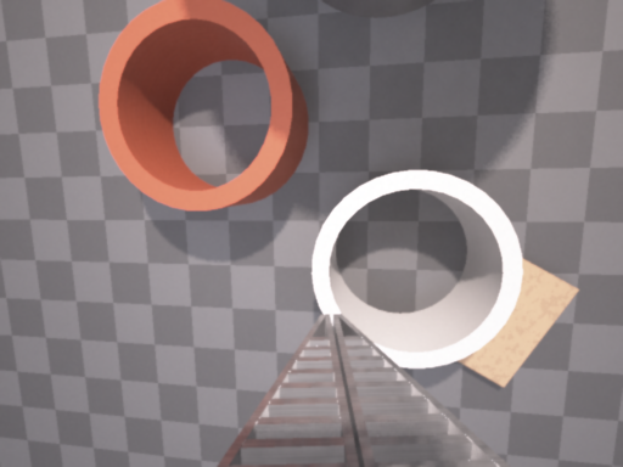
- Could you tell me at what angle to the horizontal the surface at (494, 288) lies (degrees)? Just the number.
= 89
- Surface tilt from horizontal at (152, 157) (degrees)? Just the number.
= 90
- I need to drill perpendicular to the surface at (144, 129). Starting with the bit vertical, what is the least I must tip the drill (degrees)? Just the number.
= 90
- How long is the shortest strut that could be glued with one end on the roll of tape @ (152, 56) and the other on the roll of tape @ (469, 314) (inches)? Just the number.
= 1.3
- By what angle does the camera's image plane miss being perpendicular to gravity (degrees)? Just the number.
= 12
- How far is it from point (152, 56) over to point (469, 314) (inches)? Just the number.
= 7.9
